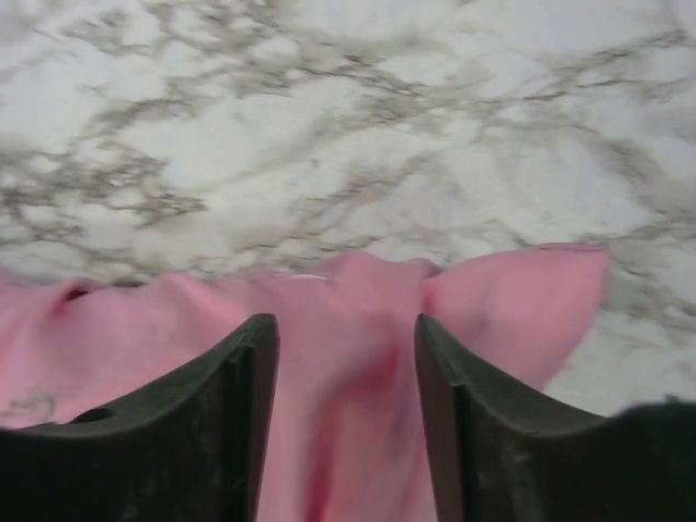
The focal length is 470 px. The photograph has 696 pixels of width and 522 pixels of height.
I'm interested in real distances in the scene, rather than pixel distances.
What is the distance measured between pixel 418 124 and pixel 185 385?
1.104 ft

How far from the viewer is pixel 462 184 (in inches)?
14.92

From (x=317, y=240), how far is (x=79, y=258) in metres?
0.225

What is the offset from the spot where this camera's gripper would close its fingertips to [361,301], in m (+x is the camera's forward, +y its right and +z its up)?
(0.063, 0.007, 0.001)

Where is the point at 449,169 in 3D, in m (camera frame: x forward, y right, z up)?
(0.380, 0.083, 0.074)

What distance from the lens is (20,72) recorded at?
447 mm

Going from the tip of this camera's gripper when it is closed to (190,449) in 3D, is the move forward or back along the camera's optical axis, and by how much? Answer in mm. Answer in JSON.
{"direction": "back", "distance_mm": 69}

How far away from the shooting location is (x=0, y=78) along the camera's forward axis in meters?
0.451

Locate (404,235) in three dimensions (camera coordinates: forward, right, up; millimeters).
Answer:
(388, 46, 21)

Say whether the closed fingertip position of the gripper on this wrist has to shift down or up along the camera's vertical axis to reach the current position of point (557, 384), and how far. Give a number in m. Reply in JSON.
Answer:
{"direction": "down", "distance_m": 0.079}

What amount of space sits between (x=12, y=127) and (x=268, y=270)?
0.284m

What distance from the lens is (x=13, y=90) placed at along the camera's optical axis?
17.65 inches

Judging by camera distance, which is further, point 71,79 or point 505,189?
point 71,79

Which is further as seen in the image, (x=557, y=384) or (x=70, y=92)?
(x=70, y=92)

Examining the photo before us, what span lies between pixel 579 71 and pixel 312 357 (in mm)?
318

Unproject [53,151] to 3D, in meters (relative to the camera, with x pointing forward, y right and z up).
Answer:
(0.442, -0.273, 0.101)

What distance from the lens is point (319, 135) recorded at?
1.307 ft

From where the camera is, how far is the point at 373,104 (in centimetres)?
39.0

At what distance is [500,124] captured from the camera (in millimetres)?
373

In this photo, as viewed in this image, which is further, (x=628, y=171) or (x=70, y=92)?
(x=70, y=92)

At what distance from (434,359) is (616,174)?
1.050 ft

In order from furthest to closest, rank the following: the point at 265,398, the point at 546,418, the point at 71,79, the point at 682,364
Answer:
the point at 71,79, the point at 682,364, the point at 265,398, the point at 546,418

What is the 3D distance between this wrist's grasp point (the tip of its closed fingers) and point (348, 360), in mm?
51

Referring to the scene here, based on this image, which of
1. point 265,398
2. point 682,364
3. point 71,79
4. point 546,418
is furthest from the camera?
point 71,79

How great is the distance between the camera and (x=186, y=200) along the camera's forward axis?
42.0cm

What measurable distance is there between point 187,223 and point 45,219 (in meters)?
0.143

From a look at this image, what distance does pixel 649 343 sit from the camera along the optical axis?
35.6 centimetres
